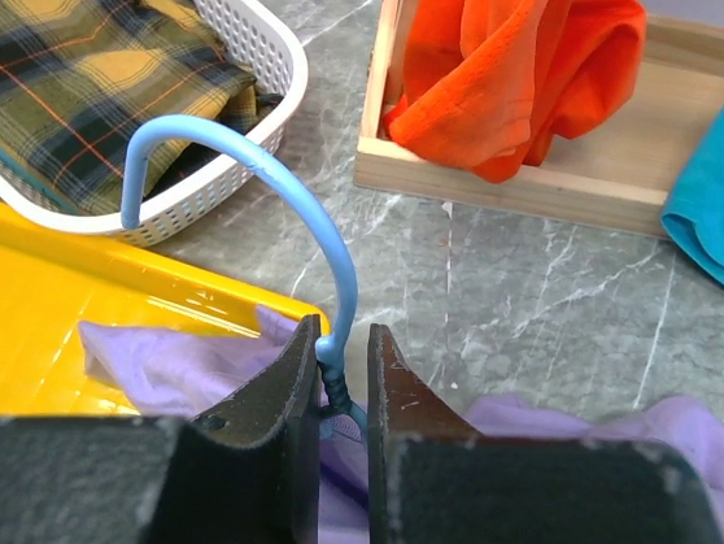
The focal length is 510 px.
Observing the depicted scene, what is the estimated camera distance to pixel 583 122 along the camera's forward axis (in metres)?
0.376

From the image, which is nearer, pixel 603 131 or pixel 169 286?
pixel 169 286

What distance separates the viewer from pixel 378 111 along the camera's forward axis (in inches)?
16.97

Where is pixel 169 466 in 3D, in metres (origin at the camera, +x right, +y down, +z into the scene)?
(-0.012, 0.012, 0.032)

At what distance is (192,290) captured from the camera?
359 millimetres

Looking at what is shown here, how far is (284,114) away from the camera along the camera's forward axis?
0.374 meters

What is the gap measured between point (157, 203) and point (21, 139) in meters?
0.115

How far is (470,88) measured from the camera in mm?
113

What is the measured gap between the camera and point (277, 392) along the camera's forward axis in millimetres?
91

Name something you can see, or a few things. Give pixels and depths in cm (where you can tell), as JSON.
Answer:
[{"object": "shirt", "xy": [677, 434], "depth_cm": 38.1}, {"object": "light blue wire hanger", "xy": [301, 205]}]

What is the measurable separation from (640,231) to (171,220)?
41.0cm

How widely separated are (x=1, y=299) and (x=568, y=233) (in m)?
0.472

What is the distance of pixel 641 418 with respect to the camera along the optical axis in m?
0.400

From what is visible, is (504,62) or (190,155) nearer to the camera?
(504,62)

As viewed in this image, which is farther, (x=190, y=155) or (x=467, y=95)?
(x=190, y=155)

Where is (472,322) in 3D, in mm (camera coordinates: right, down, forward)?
(92, 42, 420)

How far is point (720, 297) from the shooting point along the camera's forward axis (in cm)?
45.1

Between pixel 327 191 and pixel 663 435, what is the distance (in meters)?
0.340
